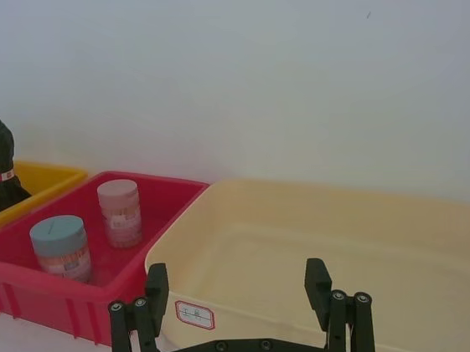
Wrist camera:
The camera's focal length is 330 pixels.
the yellow bin at x=46, y=177 depth (from camera) (m): 0.525
longest side of the pink-lidded jar at x=118, y=194 (m): 0.089
direct distance the pink-lidded jar at x=118, y=194–the yellow bin at x=46, y=177 (m): 0.200
camera range to the pink-lidded jar at x=118, y=194 (m): 0.402
gripper opening for the pink-lidded jar at x=118, y=194 (m): 0.044
